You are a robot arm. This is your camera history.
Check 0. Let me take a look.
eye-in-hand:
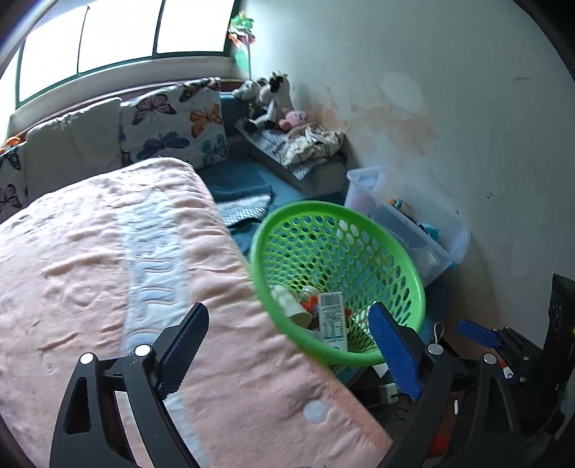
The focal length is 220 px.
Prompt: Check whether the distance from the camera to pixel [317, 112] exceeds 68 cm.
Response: yes

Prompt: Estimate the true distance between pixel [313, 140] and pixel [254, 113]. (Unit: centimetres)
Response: 52.6 cm

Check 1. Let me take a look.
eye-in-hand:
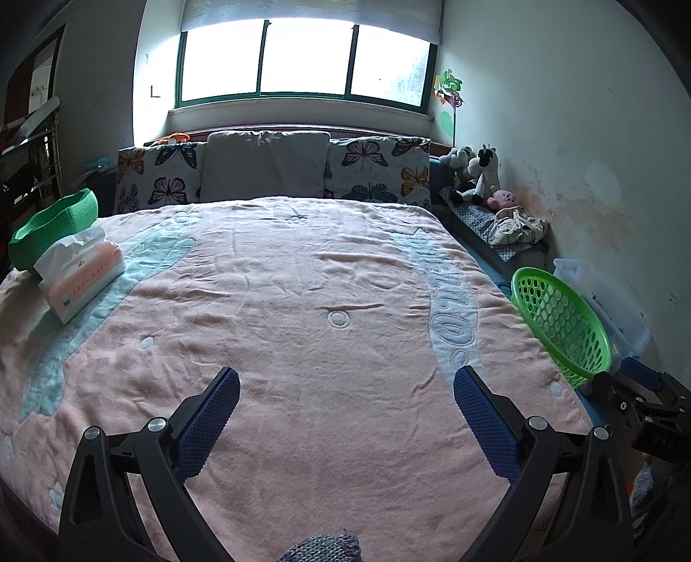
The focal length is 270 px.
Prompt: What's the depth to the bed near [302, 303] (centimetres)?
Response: 32.2 cm

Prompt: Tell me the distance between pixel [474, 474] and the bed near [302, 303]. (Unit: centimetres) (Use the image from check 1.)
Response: 26.6 cm

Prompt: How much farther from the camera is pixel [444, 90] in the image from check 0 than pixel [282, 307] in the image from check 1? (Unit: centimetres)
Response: 18.9 cm

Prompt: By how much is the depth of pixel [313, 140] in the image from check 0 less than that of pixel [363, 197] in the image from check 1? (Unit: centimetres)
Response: 31.2 cm

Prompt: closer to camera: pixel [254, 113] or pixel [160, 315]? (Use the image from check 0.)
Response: pixel [160, 315]

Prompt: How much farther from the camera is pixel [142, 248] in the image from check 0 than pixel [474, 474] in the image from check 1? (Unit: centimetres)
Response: 8.4 cm

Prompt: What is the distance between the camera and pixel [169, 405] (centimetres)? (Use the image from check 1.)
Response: 19.0 cm

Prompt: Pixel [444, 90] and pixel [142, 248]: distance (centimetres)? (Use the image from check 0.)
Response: 99.0 cm

